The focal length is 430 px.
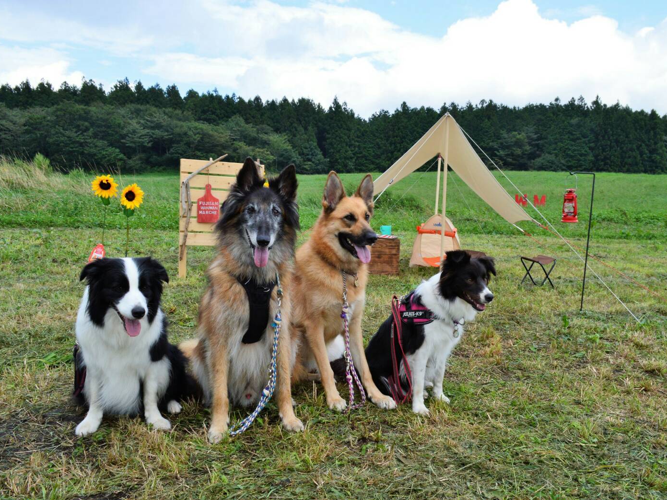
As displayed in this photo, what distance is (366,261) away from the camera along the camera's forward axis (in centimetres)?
382

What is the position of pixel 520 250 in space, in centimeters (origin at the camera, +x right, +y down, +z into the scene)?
(527, 0, 1192)

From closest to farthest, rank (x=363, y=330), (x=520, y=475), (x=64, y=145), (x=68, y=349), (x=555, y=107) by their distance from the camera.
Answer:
(x=520, y=475), (x=68, y=349), (x=363, y=330), (x=64, y=145), (x=555, y=107)

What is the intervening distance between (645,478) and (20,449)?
12.9 feet

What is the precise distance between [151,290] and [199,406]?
1.13 meters

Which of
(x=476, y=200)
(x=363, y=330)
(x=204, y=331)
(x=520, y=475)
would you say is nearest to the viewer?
(x=520, y=475)

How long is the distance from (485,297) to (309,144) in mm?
43827

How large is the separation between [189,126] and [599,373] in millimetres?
42134

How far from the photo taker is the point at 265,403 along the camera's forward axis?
327 centimetres

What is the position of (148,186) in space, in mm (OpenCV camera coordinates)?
(-8870, -3071, 21029)

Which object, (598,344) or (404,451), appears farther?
(598,344)

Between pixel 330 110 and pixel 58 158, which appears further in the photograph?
pixel 330 110

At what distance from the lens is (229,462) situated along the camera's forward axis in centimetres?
275

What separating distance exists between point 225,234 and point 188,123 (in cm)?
4254

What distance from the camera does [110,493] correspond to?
2454mm

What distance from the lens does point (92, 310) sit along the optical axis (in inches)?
112

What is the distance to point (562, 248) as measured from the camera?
41.0ft

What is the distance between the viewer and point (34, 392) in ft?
11.7

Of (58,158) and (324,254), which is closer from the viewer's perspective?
(324,254)

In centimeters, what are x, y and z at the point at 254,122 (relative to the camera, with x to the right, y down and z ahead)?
(-879, -1422, 4825)

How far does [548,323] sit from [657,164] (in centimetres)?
4788

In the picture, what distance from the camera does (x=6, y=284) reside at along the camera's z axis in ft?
22.3

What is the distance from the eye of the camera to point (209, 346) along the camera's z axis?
10.5 feet
